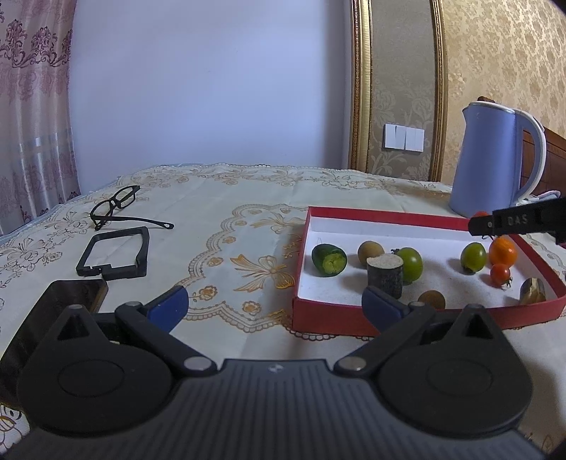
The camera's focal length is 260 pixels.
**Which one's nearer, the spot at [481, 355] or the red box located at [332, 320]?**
The spot at [481, 355] is closer to the camera.

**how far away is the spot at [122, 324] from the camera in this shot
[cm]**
Maybe 7.9 cm.

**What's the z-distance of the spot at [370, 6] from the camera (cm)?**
66.7 cm from the camera.

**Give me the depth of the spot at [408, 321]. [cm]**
I'd say 7.9 cm.

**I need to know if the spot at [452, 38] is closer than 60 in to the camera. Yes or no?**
yes

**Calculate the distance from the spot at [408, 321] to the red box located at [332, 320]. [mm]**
Somewhere around 106 mm.

